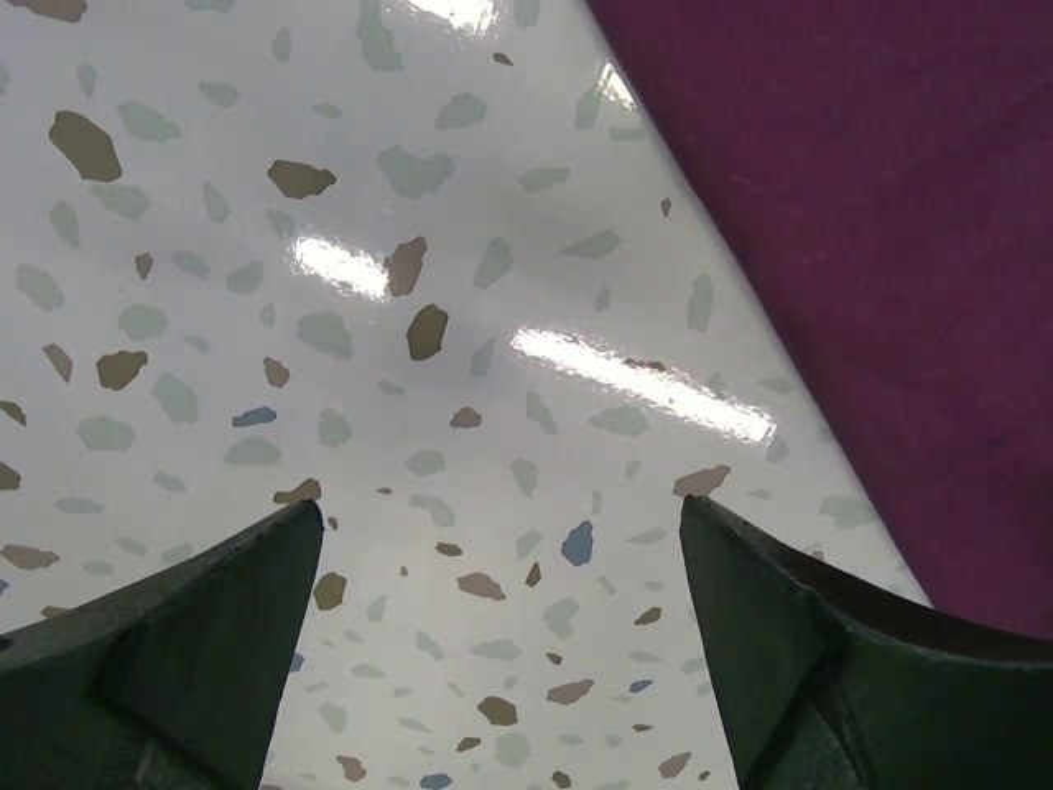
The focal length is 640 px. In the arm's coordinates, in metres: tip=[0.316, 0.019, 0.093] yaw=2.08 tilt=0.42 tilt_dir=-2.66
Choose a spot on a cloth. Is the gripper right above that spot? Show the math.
Cloth: at (861, 144)
Going straight down, the gripper lands at: (507, 376)
Gap right in the picture ≈ 0.106 m
Gap up in the picture ≈ 0.077 m
Picture right, in the arm's axes = (cos(yaw), sin(yaw)) = (cos(2.08), sin(2.08)) = (-0.487, 0.873)
Picture up, in the arm's axes = (-sin(yaw), cos(yaw)) = (-0.873, -0.487)
Move = gap right * picture right + gap up * picture up = 0.106 * (-0.487, 0.873) + 0.077 * (-0.873, -0.487) = (-0.119, 0.055) m
New position = tip + move = (0.316, 0.019) + (-0.119, 0.055) = (0.197, 0.074) m
Length of the move = sqrt((-0.119)^2 + 0.055^2) = 0.131 m
Lined up (within 0.02 m)? 0.131 >= 0.02, so no
